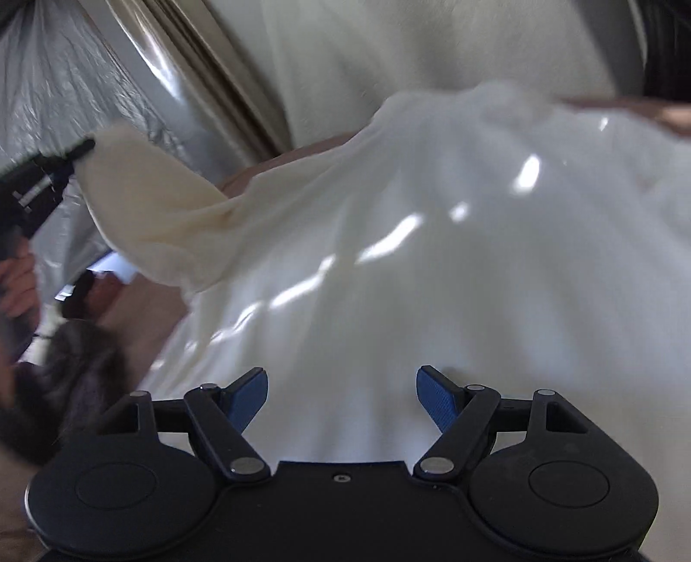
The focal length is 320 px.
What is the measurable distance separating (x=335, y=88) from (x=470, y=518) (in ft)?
2.82

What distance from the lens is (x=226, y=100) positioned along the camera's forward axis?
102.8cm

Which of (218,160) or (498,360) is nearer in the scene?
(498,360)

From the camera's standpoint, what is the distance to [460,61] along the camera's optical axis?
1.623 feet

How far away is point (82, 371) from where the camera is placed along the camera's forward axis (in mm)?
411

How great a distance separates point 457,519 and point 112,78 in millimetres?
1403

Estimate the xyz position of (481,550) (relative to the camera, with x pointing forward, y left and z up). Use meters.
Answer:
(0.036, -0.021, -0.039)

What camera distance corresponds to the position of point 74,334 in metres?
0.44

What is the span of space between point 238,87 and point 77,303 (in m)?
0.99

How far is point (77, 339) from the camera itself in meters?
0.44

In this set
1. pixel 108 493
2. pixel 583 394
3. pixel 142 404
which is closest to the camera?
pixel 108 493

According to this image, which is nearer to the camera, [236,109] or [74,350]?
[74,350]

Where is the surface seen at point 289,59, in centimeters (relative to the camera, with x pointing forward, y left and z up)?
(67.8, 14.6, 65.0)

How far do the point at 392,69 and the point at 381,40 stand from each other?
7.5 centimetres

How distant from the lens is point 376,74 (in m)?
0.59

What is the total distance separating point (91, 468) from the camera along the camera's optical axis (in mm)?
45

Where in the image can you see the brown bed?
(277, 164)

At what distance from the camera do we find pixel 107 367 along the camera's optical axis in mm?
423
